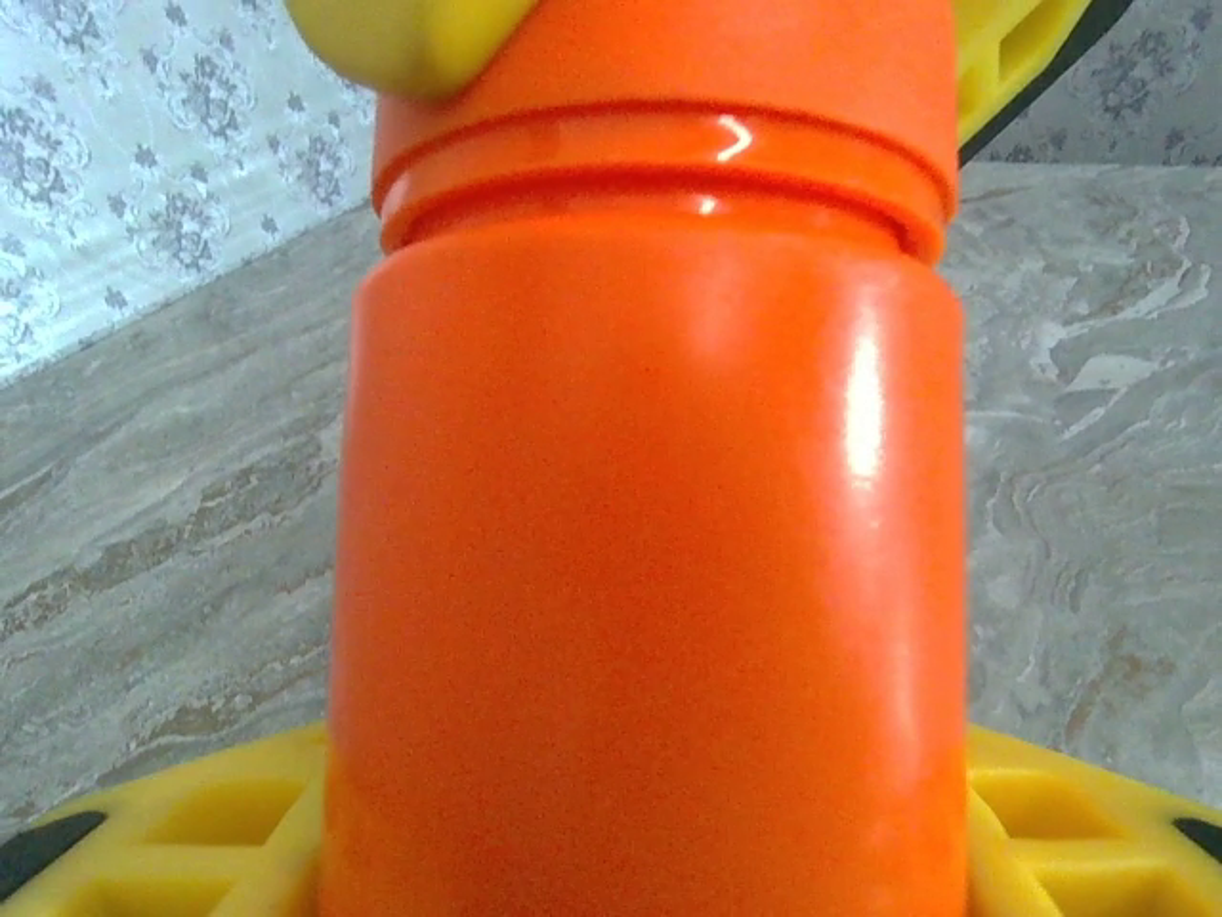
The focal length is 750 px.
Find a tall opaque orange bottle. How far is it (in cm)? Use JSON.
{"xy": [646, 667], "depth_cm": 4.7}
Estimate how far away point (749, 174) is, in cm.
5.0
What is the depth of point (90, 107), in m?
0.419
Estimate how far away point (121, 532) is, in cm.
28.2
